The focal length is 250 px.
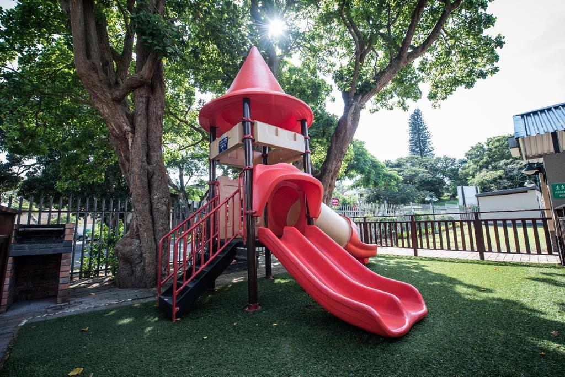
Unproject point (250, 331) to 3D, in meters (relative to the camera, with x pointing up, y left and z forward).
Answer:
(-1.78, 0.40, 3.09)

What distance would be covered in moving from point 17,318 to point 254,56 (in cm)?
622

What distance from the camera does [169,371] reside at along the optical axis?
7.50ft

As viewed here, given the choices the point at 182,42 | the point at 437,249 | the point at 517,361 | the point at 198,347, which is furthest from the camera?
the point at 437,249

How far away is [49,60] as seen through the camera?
784cm

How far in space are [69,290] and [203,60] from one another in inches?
285

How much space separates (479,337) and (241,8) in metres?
10.7

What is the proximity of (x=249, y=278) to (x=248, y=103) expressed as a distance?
292 cm

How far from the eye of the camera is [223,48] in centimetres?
704

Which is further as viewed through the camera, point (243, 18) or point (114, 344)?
point (243, 18)

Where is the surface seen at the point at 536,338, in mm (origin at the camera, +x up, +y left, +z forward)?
(-1510, -2551, 2492)

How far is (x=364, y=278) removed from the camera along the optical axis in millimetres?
3668

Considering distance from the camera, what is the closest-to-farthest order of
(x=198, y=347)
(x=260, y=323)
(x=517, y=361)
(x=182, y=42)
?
1. (x=517, y=361)
2. (x=198, y=347)
3. (x=260, y=323)
4. (x=182, y=42)

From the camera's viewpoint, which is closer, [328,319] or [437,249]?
[328,319]

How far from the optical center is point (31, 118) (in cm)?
800

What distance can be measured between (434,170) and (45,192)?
57239 mm

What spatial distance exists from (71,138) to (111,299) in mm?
7206

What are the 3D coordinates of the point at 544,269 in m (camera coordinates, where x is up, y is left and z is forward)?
(-1.73, -5.62, 5.32)

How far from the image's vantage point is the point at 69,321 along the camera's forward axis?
3.63m

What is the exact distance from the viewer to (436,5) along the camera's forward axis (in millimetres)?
8703

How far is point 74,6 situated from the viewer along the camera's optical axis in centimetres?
529

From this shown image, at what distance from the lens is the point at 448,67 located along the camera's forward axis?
11.0 m

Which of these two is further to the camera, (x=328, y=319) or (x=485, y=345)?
(x=328, y=319)
